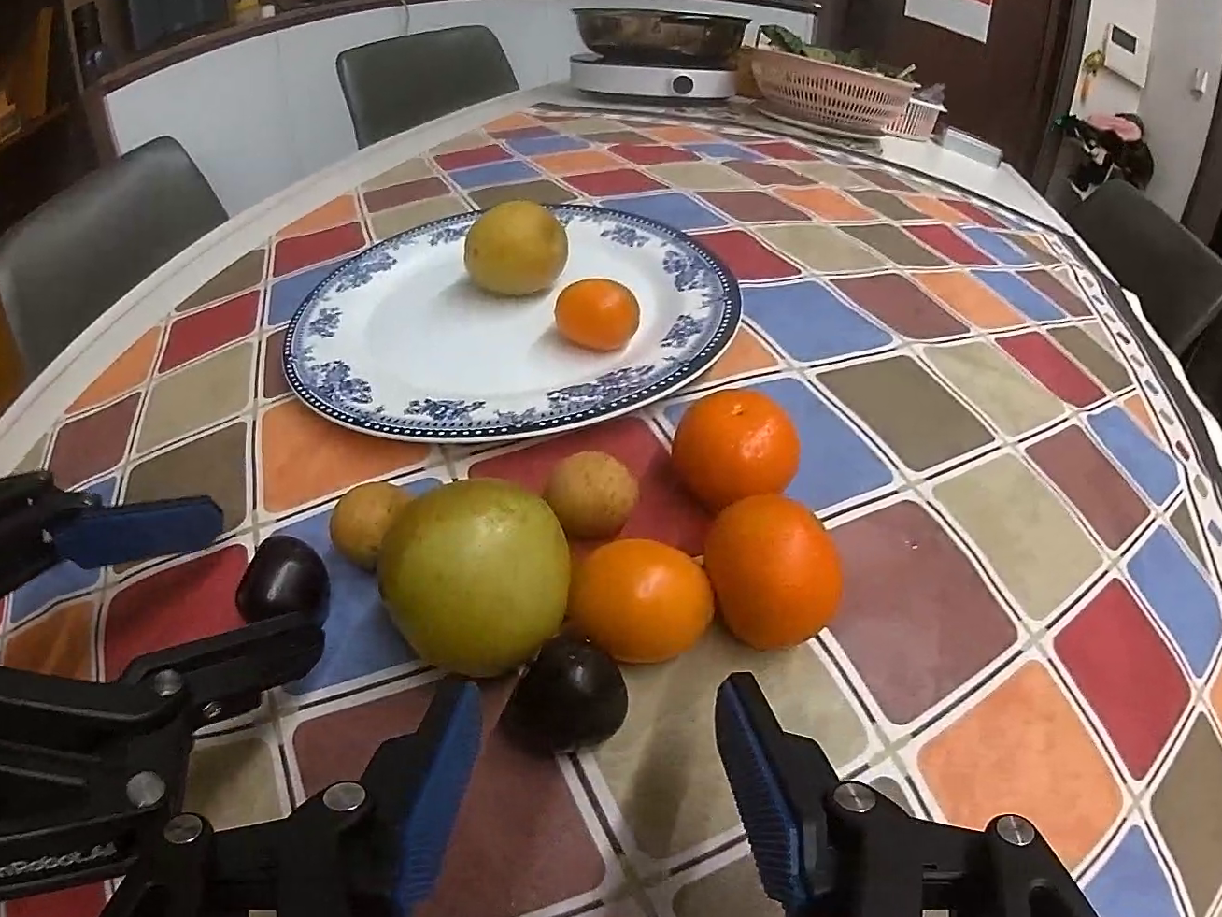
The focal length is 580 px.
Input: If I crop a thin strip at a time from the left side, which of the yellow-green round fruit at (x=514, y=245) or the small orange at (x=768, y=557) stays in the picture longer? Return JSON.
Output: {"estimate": "the small orange"}
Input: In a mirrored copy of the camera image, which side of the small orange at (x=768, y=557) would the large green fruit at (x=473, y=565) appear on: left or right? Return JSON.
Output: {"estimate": "right"}
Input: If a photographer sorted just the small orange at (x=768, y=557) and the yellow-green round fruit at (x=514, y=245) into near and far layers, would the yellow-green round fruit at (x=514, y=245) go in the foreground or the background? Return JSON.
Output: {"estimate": "the background"}
